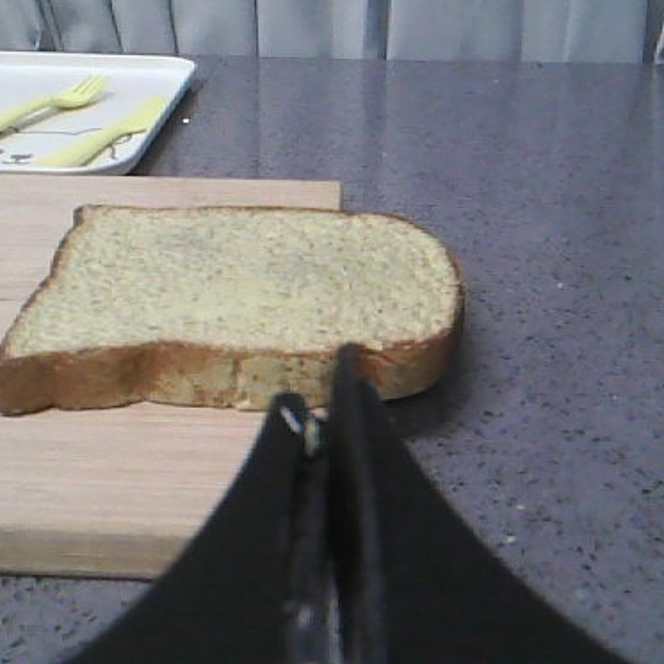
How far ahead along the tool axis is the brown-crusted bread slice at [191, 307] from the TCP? 15.3 centimetres
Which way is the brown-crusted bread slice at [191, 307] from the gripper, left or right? left
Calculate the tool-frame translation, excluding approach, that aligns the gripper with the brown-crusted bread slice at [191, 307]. left by 4.2 centimetres, down by 5.4 centimetres
